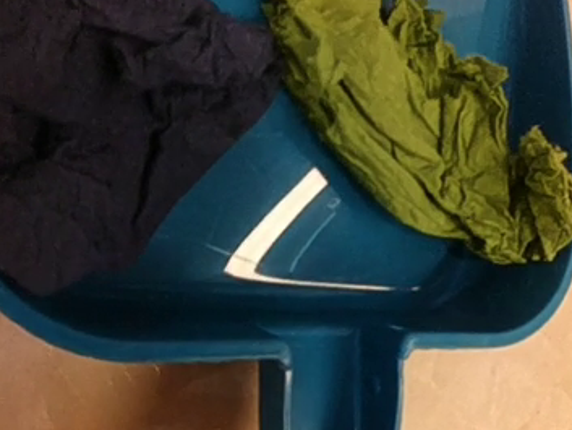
(1) Tell me the distance from the viewpoint to the spot at [247, 146]. Reply in plain English.
Solution: It's about 9.6cm away.
(2) closest to cam between the spot at [556, 286] and the spot at [128, 83]? Reply in plain English.
Solution: It's the spot at [128, 83].
(3) Find the depth of the spot at [23, 185]. Reply in plain English.
Solution: The depth is 6.6cm.
(4) The spot at [78, 349] is how far from the camera? Reply in plain English.
Solution: That's 6.5cm.
(5) How far away does the spot at [566, 427] sit from the point where this was shot? Reply in plain English.
Solution: About 14.7cm.
(6) Distance from the spot at [78, 349] to the spot at [23, 185]? Reply in plain English.
Solution: Estimated: 2.1cm.
(7) Measure how far the spot at [566, 427] and the spot at [247, 146] are from each other. Reply in plain English.
Solution: approx 12.7cm
(8) Let me check the distance from the spot at [556, 286] to the spot at [145, 372]. Reply in plain English.
Solution: It's about 7.6cm.
